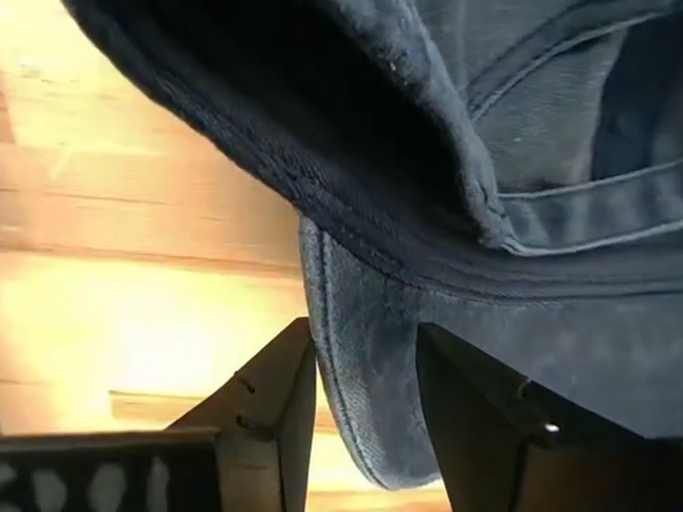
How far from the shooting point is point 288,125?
93 millimetres

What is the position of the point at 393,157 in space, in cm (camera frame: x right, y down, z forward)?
(1.1, -2.2, 10.3)

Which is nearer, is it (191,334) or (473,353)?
(473,353)

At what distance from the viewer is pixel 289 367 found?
0.257 feet

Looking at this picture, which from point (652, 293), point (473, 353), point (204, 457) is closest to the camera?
point (204, 457)

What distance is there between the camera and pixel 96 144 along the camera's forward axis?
0.404 ft

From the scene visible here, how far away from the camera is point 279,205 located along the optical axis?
135mm

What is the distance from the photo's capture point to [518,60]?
0.334ft

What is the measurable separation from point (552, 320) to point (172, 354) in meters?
0.13

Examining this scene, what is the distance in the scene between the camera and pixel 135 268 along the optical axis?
0.470 ft

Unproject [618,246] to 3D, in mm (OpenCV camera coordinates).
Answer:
(72, -2, 121)

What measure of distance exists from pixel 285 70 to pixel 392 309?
0.06 metres

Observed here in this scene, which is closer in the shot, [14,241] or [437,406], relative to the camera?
[437,406]

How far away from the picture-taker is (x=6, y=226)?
0.441 feet

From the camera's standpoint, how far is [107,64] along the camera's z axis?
0.11 m

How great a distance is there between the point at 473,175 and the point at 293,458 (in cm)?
7.0

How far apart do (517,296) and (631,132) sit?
0.160 ft

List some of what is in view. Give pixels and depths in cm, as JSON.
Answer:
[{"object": "dark blue cap", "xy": [362, 357], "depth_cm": 11.2}]
